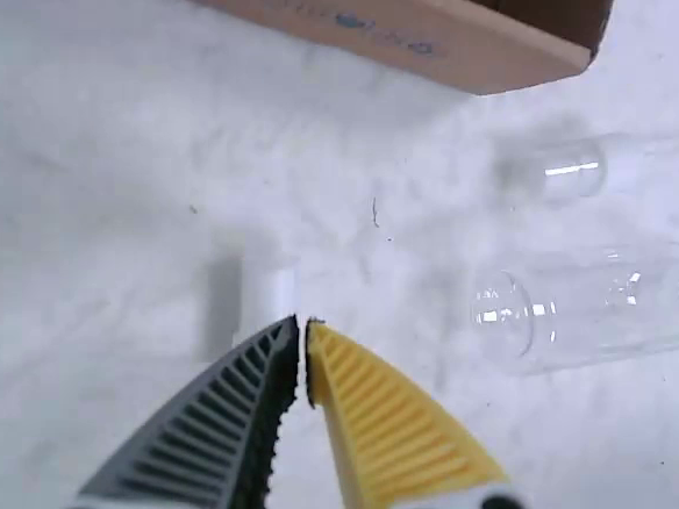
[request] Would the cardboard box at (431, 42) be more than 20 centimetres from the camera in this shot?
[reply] Nope
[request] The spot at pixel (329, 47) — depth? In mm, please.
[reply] Approx. 177 millimetres
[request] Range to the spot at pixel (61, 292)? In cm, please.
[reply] Approx. 15.7 centimetres
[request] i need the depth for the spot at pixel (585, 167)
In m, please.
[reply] Approx. 0.222 metres
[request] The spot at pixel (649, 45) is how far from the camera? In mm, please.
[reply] Approx. 230 millimetres
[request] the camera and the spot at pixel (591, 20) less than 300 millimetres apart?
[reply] Yep
